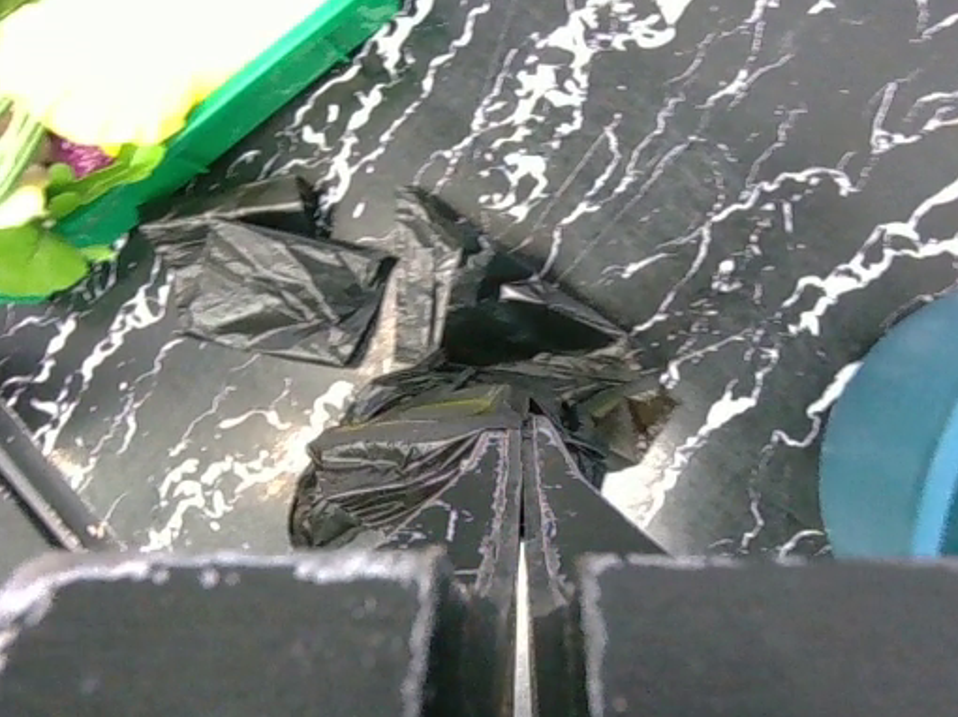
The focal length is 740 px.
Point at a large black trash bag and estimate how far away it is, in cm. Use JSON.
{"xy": [265, 282], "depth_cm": 47.1}
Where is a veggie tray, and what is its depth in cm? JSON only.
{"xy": [98, 62], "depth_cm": 40.8}
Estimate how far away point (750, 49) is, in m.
0.436
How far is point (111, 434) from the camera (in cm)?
52.1
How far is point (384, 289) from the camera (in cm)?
48.0
